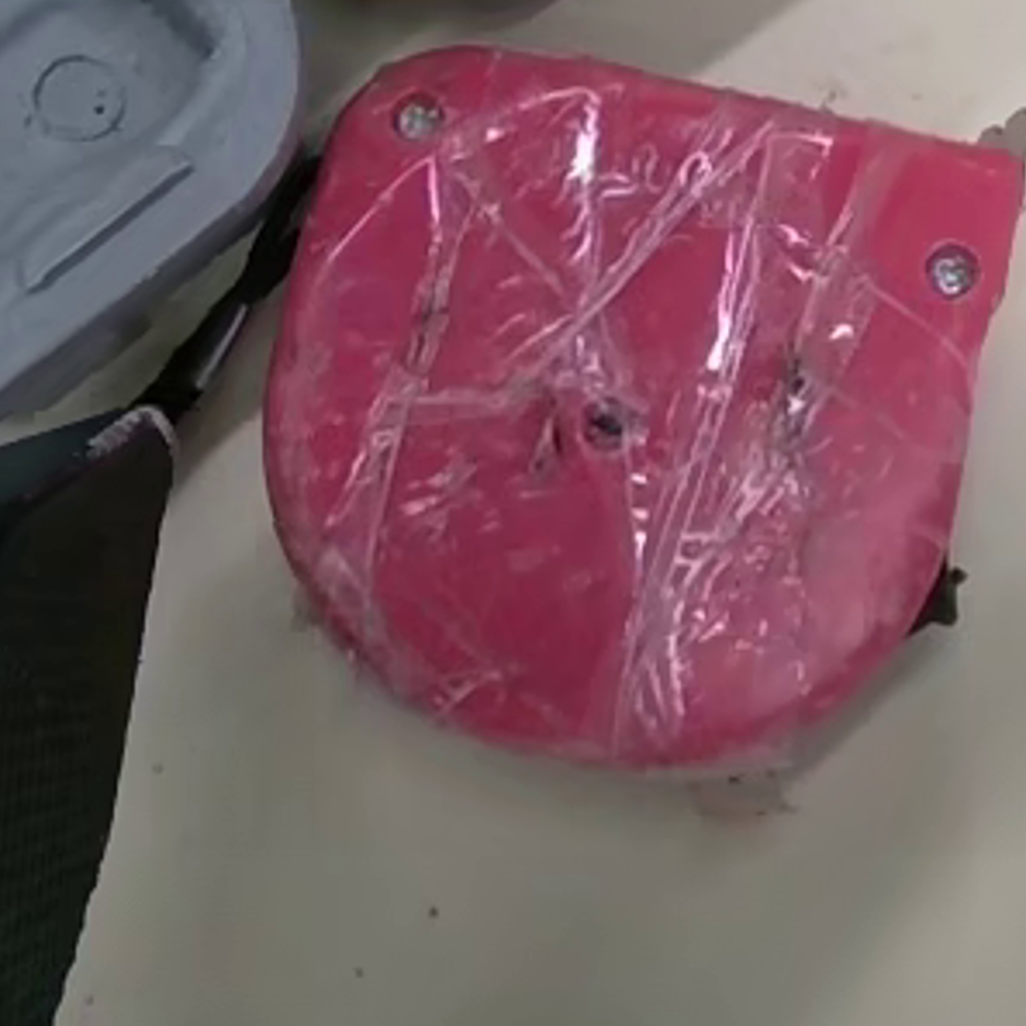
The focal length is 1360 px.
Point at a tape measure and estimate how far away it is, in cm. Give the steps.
Position in the image: (637, 409)
Edge pixels: (266, 368), (962, 459)
Size in the image = √((962 − 266)² + (459 − 368)²) = 702 px
Actual size ≈ 5.7 cm
Depth = focal length × actual size ÷ size in the image = 1360 × 5.7 ÷ 702 = 11.0 cm
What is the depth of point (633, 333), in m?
0.107
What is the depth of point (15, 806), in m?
0.073
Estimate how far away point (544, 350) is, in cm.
10.7
